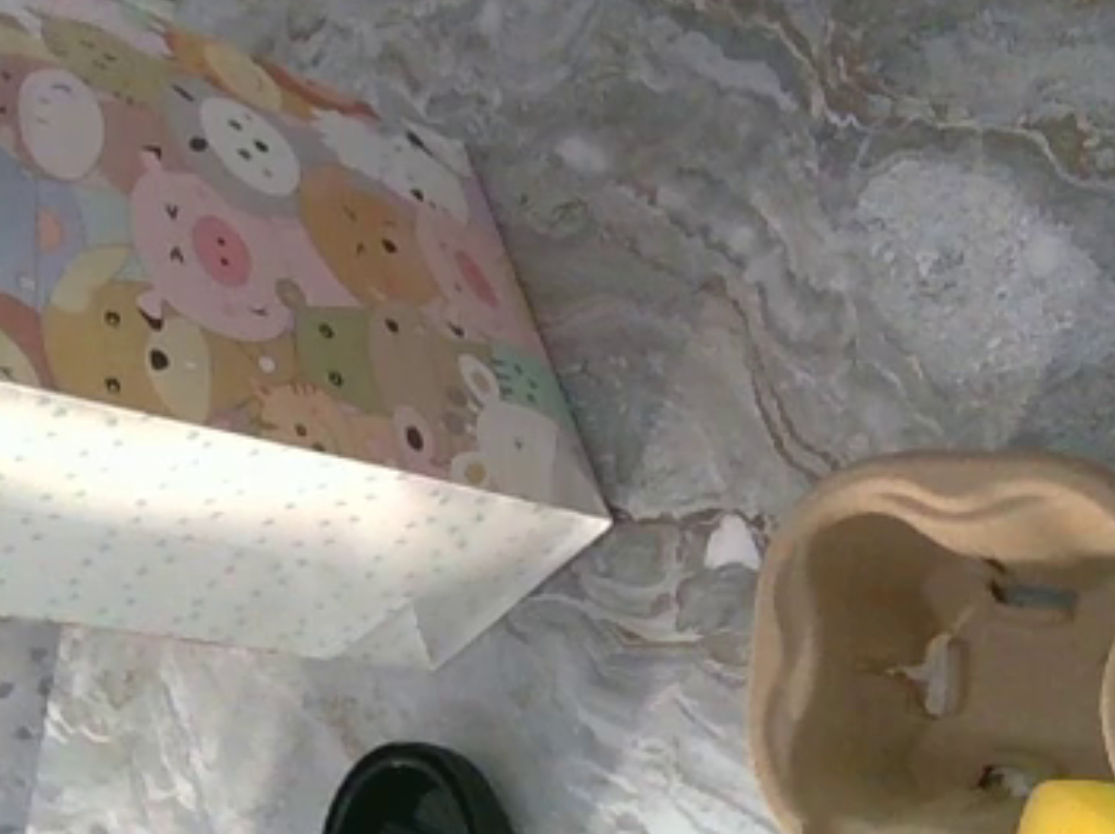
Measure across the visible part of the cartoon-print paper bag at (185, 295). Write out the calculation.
Physical span ~ 22.2 cm
Edges: (137, 630), (222, 45)
Span in the image = sqrt((222 - 137)**2 + (630 - 45)**2) = 591 px
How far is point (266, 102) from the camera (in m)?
0.460
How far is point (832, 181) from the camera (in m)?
0.398
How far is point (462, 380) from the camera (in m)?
0.422
